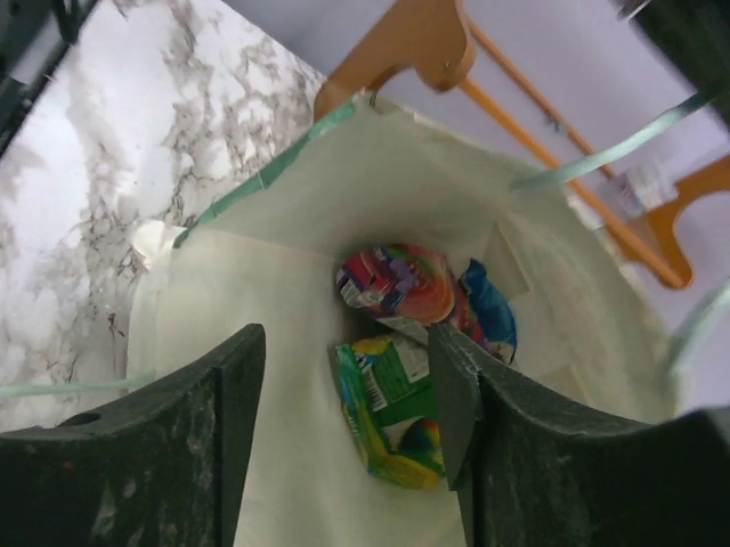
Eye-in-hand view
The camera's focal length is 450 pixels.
Q1. distance between pixel <84, 214> and pixel <34, 263>? Use mm. No need to be exact. Just the number.
A1. 41

Q2. Point to the green snack packet, then give the depth in mm.
A2. <394, 410>, 306 mm

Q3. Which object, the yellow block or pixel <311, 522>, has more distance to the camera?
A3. not in this picture

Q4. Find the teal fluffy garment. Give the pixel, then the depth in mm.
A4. teal fluffy garment not visible

